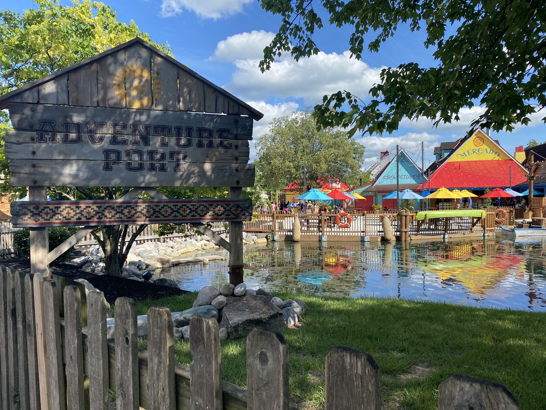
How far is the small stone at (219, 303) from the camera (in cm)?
557.0
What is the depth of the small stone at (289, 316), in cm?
548.0
